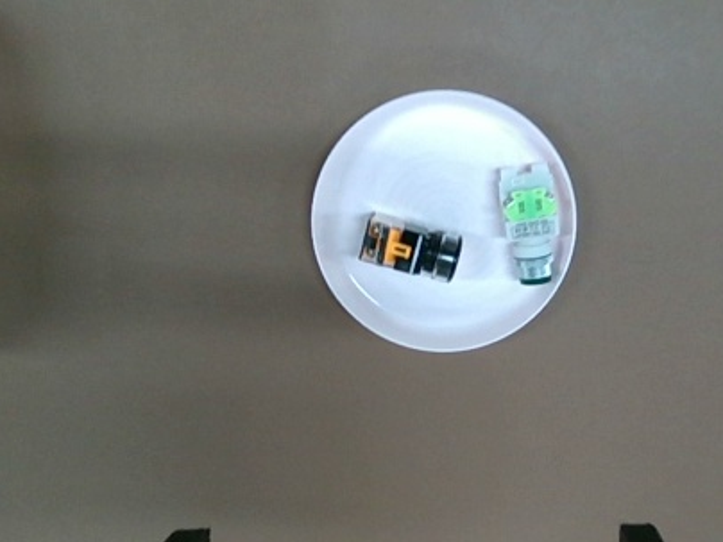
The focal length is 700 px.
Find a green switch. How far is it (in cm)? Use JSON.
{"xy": [528, 224], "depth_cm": 46.9}
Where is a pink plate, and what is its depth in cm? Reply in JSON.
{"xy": [421, 152], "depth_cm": 47.7}
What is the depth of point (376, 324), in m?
0.503
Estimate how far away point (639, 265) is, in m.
0.508
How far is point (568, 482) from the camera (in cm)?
55.4
